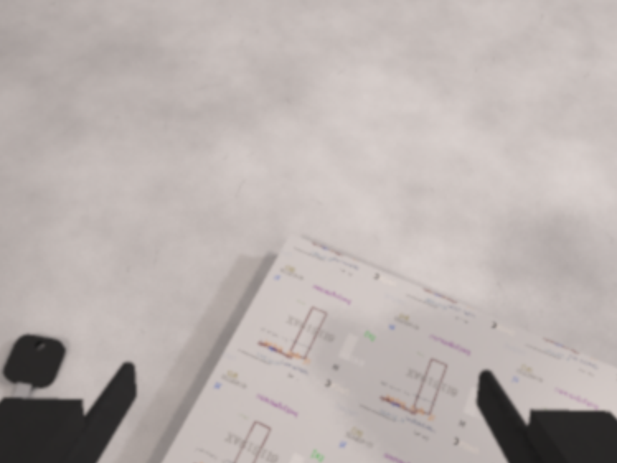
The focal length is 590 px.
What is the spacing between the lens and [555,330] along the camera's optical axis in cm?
26.6

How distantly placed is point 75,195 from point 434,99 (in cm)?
20.0

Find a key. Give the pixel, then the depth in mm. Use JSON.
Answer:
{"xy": [33, 363], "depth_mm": 242}

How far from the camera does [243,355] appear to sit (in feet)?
0.782

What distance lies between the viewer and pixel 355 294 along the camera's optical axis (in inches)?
10.08

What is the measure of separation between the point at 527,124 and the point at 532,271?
0.094 m

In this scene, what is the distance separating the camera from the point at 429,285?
0.903ft

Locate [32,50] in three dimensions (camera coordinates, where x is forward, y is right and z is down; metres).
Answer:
(0.345, -0.158, -0.103)

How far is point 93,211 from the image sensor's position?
0.945ft

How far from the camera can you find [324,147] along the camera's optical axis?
31.7 cm

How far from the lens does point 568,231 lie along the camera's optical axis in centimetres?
29.6

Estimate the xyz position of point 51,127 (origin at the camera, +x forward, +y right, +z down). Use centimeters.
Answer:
(31.5, -13.5, -5.4)

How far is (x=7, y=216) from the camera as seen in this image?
0.932 ft
